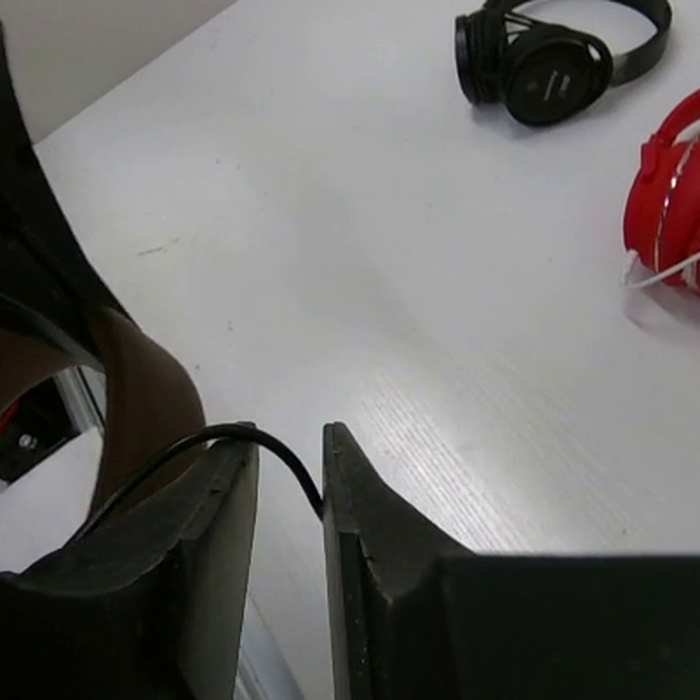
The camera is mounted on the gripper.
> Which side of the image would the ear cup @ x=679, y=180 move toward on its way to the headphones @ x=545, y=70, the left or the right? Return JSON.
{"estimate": "left"}
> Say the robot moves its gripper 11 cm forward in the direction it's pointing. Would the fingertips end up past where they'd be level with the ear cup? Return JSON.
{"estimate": false}
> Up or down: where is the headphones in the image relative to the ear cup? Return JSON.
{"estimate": "up"}
